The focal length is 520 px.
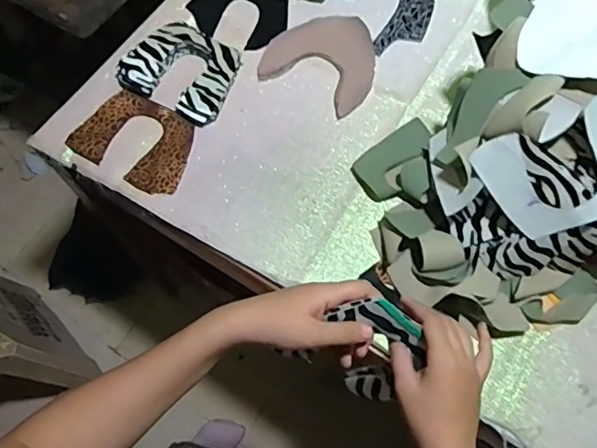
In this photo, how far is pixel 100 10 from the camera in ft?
2.692

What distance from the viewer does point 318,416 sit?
1.266m

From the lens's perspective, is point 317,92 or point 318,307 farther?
point 317,92

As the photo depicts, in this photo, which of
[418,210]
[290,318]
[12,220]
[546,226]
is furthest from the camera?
[12,220]

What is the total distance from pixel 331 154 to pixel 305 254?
15.0 cm

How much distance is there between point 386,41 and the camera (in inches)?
31.28

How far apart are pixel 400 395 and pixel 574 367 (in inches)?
11.59

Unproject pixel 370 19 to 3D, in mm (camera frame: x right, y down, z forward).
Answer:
(109, -315, 807)

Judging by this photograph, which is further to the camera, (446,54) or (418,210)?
(446,54)

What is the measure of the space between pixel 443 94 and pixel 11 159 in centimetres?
127.2

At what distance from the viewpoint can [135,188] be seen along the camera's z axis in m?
0.703

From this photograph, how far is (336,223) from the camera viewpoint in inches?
27.01

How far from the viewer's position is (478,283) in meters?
0.629

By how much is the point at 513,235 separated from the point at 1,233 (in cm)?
136.0

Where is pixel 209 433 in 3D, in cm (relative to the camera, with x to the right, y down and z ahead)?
(-20.9, 48.7, 121.2)

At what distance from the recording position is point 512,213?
1.959 ft

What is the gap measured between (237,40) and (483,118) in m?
0.392

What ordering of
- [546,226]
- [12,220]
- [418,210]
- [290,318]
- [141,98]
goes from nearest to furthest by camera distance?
[290,318]
[546,226]
[418,210]
[141,98]
[12,220]

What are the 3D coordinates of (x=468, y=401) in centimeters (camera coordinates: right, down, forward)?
(13.6, 14.2, 42.6)

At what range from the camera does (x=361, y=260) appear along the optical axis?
66.2cm

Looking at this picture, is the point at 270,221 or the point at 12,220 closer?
the point at 270,221

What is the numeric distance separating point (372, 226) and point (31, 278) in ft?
3.657

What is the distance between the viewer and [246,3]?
2.697ft
